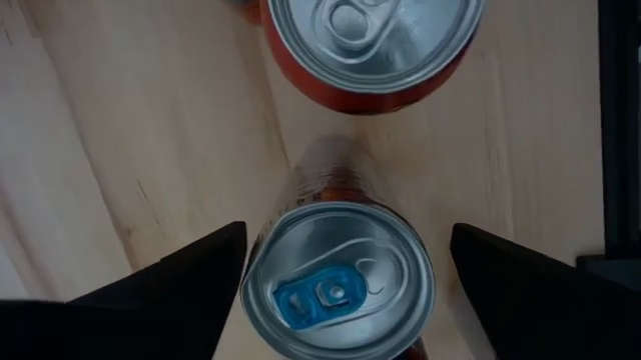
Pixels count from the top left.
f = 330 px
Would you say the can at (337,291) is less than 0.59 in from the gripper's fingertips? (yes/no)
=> No
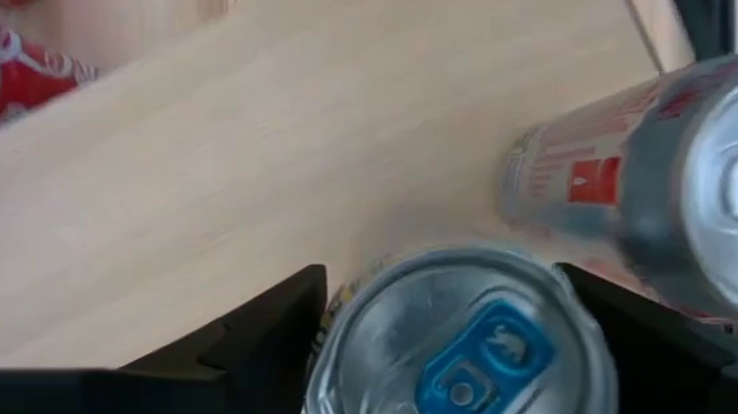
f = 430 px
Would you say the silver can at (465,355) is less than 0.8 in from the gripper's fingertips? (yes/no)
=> No
